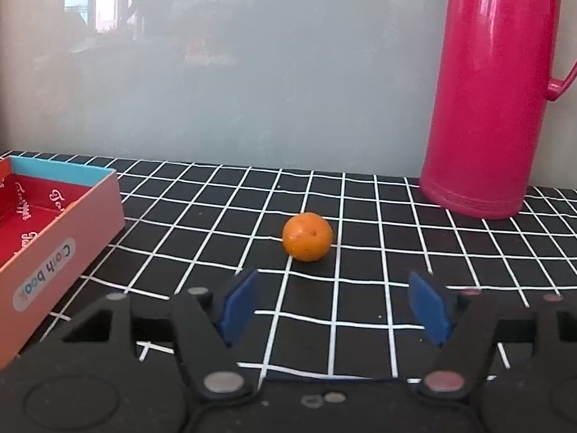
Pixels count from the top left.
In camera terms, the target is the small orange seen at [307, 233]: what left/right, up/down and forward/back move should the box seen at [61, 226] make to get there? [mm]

173 to the right / 7 down / 69 forward

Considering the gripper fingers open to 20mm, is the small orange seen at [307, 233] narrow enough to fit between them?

Nope.

